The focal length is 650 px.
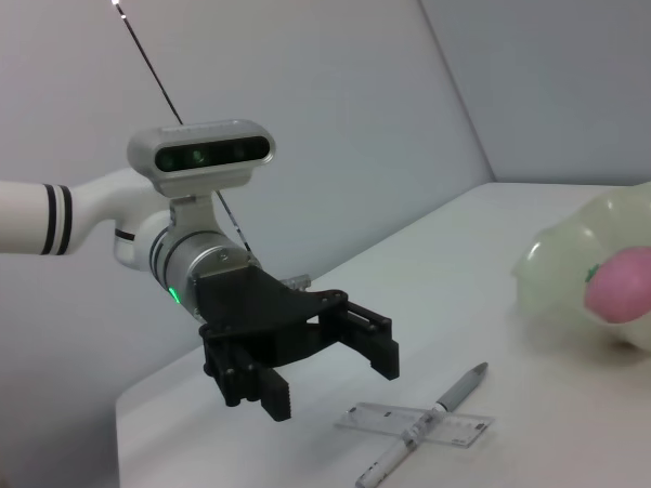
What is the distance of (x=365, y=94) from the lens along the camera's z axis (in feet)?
3.000

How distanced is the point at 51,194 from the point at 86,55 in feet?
1.141

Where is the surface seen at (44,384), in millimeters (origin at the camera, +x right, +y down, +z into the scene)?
(-348, 175, 828)

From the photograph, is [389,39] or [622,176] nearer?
[622,176]

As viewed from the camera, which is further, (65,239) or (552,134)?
(552,134)

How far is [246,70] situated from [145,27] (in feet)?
0.434

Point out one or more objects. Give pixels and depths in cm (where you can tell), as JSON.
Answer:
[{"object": "pen", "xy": [393, 457], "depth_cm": 44.3}, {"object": "transparent ruler", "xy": [414, 423]}]

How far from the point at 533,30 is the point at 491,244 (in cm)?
24.5

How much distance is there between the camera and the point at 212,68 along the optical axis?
85.4 centimetres

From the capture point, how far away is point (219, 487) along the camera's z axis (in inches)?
20.49

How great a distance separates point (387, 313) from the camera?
691mm

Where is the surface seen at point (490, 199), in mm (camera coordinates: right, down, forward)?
(225, -61, 893)

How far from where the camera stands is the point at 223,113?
0.871m

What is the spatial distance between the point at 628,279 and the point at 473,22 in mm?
503

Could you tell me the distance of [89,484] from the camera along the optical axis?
0.865 m

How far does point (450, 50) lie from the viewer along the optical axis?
0.906 meters

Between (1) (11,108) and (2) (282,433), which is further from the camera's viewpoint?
(1) (11,108)

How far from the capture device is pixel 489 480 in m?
0.388
